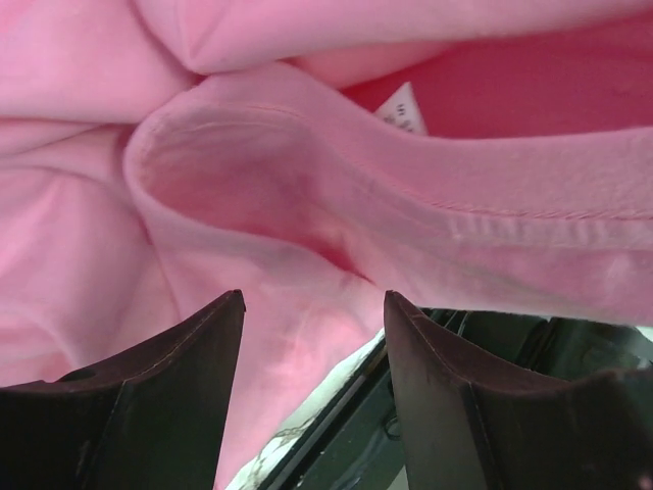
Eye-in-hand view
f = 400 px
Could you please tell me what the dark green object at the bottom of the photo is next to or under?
The dark green object is partly under the pink fabric.
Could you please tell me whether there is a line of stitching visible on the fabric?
Yes, there is.
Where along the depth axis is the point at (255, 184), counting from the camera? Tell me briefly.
16.2 cm from the camera.
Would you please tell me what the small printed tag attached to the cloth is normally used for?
A tag like this normally gives information about the item, such as its size, material or care instructions.
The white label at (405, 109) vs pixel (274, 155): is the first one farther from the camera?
Nope
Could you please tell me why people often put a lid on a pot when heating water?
A lid keeps the heat in, so the water boils faster.
